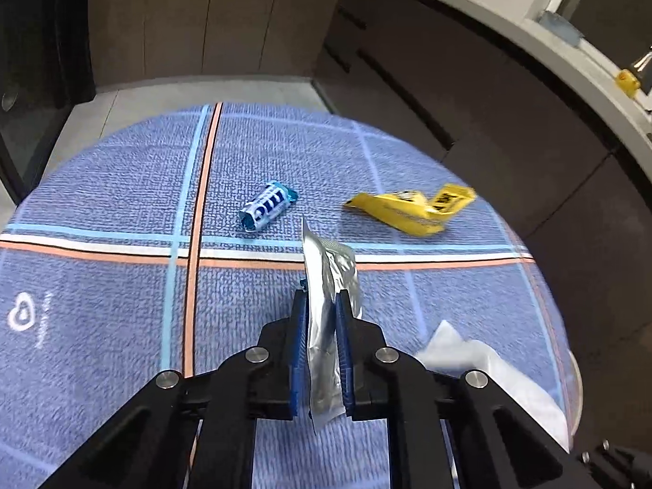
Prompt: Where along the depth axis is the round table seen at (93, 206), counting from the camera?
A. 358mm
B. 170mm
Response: B.

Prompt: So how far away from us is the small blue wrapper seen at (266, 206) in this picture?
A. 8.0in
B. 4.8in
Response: A.

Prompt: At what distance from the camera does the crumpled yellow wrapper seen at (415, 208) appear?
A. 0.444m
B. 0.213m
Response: B.

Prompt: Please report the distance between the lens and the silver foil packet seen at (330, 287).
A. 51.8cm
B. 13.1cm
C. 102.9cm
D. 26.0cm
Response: B.

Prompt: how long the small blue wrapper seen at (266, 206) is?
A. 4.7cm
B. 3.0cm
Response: A.

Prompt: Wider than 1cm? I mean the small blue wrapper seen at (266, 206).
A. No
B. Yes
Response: B.

